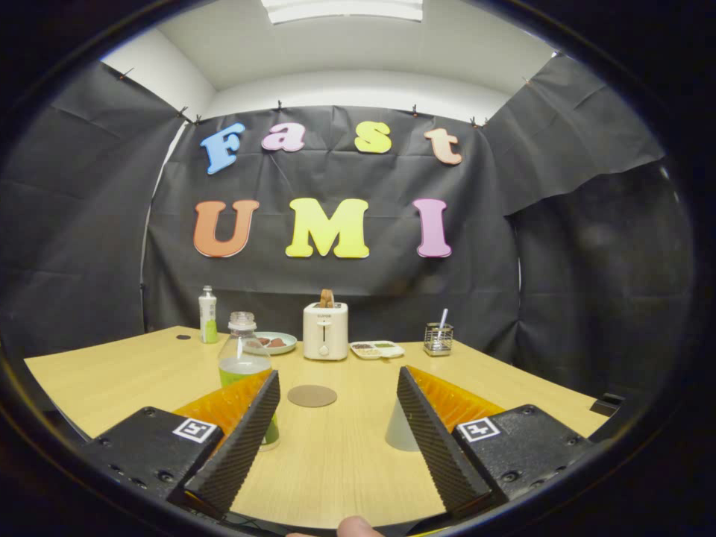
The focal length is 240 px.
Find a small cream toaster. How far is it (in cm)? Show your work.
Location: (323, 319)
Opposite edges: (303, 331), (347, 331)
Size in the image = 347 - 303 = 44 px
Actual size ≈ 12.2 cm
Depth = focal length × actual size / size in the image = 240 × 12.2 / 44 = 66.5 cm
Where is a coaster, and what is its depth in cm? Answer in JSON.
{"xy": [309, 396], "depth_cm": 38.5}
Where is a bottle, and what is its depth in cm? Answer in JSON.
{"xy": [243, 355], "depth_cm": 21.2}
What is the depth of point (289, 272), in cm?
93.5
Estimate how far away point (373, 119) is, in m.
1.01
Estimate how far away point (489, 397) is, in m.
0.33
